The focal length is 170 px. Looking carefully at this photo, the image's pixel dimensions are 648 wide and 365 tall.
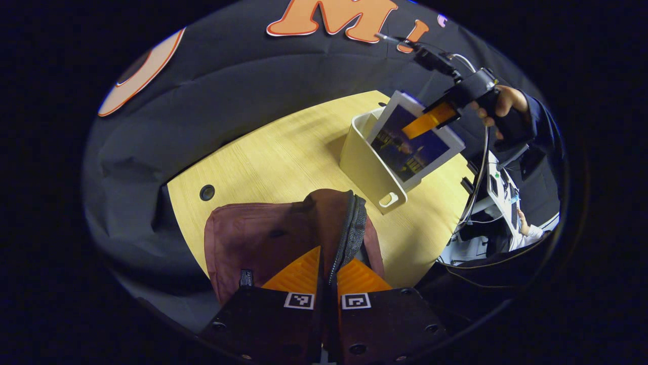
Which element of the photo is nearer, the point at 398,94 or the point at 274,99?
the point at 398,94

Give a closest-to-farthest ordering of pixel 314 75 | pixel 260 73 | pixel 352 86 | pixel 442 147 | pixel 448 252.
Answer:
pixel 442 147 < pixel 260 73 < pixel 314 75 < pixel 352 86 < pixel 448 252

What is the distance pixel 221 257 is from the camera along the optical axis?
10.84 inches

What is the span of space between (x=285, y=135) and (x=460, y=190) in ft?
2.64

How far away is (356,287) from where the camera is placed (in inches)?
3.16

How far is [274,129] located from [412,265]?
0.71m

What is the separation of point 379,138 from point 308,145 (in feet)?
0.90

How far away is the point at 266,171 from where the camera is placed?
0.48 metres

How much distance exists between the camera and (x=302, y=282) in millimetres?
85

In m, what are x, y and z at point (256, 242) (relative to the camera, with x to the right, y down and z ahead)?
(-0.147, 0.140, 0.317)

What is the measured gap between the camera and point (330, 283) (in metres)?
0.09

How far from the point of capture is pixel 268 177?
46.6 cm

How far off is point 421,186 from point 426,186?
0.03m

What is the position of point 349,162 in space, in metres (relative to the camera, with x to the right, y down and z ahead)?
(0.076, -0.076, 0.452)

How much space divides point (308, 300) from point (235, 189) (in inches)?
17.92

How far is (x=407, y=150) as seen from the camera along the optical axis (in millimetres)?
298

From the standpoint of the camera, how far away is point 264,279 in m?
0.28

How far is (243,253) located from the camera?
0.30m

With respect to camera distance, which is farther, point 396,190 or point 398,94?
point 396,190

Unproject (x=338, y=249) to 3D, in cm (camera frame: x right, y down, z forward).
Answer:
(1.2, 5.4, 11.4)

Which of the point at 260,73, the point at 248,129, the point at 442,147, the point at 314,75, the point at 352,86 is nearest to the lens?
the point at 442,147

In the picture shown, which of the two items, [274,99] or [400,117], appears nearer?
[400,117]

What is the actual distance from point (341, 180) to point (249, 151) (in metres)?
0.33
